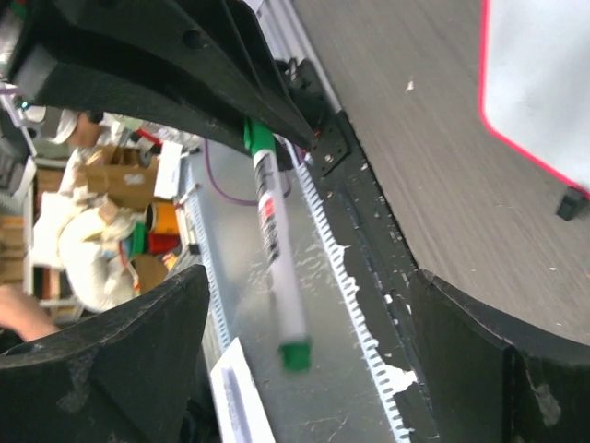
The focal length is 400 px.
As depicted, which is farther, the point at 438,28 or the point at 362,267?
the point at 362,267

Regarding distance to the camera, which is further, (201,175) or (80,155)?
(80,155)

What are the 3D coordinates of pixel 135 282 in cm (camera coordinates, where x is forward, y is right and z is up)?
(298.7, -117.0, -45.2)

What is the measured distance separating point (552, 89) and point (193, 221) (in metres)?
0.823

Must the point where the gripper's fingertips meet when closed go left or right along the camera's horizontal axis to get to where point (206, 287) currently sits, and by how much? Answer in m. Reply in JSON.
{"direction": "left", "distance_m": 0.037}

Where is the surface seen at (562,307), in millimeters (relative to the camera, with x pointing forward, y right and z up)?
(340, 240, -77)

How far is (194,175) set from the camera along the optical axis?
3.221 ft

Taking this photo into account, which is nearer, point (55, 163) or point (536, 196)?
point (536, 196)

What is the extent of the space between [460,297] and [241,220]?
708 mm

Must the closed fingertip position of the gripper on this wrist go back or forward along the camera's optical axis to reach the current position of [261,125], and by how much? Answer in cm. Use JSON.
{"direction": "forward", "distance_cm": 4.0}

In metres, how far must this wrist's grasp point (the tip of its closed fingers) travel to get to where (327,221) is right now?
0.446

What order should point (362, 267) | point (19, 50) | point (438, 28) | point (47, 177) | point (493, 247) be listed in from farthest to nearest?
1. point (47, 177)
2. point (362, 267)
3. point (438, 28)
4. point (493, 247)
5. point (19, 50)

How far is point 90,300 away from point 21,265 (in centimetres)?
94.5

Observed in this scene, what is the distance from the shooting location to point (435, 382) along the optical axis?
11.4 cm

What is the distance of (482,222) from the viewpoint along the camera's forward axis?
1.327ft

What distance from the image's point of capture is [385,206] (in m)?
0.509

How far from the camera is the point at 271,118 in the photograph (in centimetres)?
18.6

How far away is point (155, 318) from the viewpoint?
99 mm

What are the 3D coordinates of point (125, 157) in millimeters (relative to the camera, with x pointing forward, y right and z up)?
(3384, -1396, 530)

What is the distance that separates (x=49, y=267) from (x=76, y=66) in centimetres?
364.2

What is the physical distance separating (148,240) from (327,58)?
8.784ft

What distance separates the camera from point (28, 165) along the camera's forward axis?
0.723 meters

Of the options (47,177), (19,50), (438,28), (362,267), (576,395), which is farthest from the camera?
(47,177)

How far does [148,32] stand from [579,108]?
285mm

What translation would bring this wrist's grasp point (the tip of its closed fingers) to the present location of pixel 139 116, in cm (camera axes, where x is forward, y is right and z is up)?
(2.3, -7.1, 6.4)

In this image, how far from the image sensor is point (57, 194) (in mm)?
3364

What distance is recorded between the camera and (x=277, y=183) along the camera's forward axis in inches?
6.50
